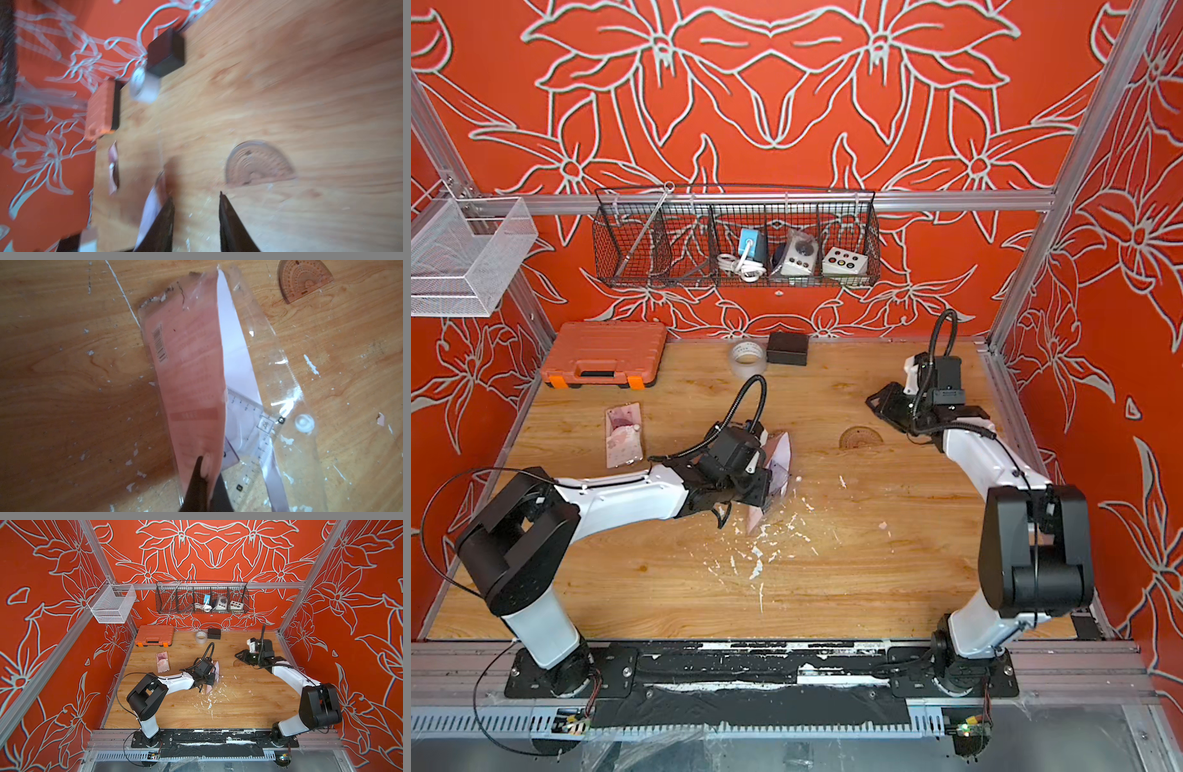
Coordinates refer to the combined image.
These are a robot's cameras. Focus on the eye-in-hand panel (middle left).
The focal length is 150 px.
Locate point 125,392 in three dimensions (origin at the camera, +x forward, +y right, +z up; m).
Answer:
(0.128, -0.064, -0.005)

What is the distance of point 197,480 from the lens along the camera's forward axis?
0.075 m

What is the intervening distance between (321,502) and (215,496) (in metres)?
0.163

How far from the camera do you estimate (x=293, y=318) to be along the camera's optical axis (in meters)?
0.177

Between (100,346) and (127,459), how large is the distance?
0.298 ft

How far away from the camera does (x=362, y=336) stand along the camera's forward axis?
0.199 m

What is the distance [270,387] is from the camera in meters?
0.158

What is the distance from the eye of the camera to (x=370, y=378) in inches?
7.57

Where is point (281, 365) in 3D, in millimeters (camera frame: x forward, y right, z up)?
(164, 91, 22)

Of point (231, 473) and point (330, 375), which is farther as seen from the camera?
point (330, 375)

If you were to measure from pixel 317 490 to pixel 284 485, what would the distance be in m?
0.041

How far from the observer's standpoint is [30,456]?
0.111 metres

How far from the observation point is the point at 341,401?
6.94 inches

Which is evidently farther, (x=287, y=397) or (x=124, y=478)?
(x=287, y=397)

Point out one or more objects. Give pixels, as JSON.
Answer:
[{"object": "clear ruler", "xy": [265, 445]}]

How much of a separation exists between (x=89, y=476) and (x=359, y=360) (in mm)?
322

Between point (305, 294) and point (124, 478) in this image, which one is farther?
point (305, 294)

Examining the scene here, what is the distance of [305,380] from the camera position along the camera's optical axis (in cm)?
16.9
